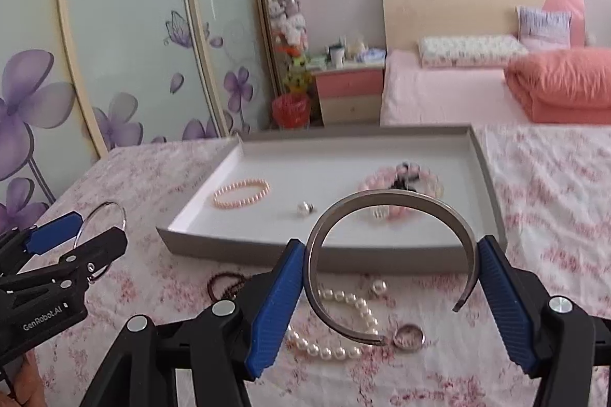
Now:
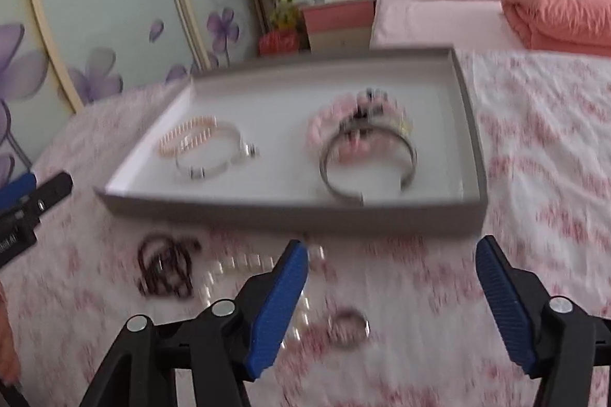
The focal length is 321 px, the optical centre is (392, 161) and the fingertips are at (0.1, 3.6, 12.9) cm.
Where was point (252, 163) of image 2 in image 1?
[310, 217]
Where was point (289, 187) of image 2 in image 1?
[346, 238]
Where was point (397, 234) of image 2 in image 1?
[439, 272]
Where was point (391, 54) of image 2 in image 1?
[420, 131]
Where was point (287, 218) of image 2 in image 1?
[345, 259]
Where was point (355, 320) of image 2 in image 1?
[413, 332]
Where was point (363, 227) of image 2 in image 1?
[412, 267]
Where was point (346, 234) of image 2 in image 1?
[400, 273]
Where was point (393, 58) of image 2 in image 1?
[419, 135]
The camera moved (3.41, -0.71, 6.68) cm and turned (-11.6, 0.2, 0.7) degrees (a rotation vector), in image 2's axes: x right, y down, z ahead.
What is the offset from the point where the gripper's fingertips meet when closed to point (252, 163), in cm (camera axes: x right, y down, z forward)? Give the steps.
In image 1: (310, 217)
Lens distortion: too large to triangulate
Estimated depth ~ 25.0 cm
Right of the camera ~ -11.7 cm
Down from the camera ~ 0.2 cm
Offset = (right, down, depth) - fingertips = (-11.7, 0.2, 25.0) - (0.1, 3.6, 12.9) = (-11.8, -3.4, 12.1) cm
Would closing now pinch that exact spot? no
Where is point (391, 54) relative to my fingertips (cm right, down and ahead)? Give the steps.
In image 1: (420, 131)
Lens distortion: small
Corrected for the turn = (420, 131) rotated by (11.6, -0.2, -0.7) degrees = (419, 63)
Parallax in x = 419 - 391 = 28 px
Pixels from centre = 419 - 392 = 27 px
Depth = (focal length * move right - pixels from centre * move ahead) / parallax = (321 * 3.41 - 27 * 6.68) / 28 = (1094.61 - 180.36) / 28 = 914.25 / 28 = 32.7 cm
Right of the camera ~ -0.2 cm
Down from the camera ~ -11.3 cm
Offset = (right, down, depth) - fingertips = (-0.2, -11.3, 32.7) - (0.1, 3.6, 12.9) = (-0.3, -14.9, 19.8) cm
Would closing now pinch that exact spot? no
